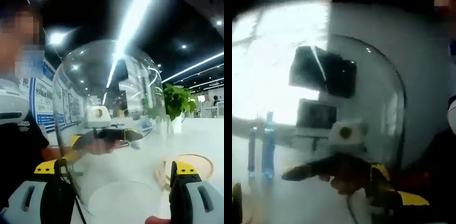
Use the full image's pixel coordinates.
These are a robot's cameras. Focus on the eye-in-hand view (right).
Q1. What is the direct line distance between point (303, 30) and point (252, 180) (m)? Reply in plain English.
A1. Point (252, 180) lies at a distance from point (303, 30) of about 1.839m.

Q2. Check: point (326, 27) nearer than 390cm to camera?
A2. Yep

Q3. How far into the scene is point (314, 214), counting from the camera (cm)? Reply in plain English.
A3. The z-distance from the camera to point (314, 214) is 23.2cm.

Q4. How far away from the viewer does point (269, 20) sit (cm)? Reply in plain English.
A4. Point (269, 20) is at a depth of 172.6cm.

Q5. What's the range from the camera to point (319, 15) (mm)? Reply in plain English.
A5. Relative to the camera, point (319, 15) sits at a depth of 1642mm.

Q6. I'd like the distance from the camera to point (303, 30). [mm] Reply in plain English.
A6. The distance from the camera to point (303, 30) is 1621mm.

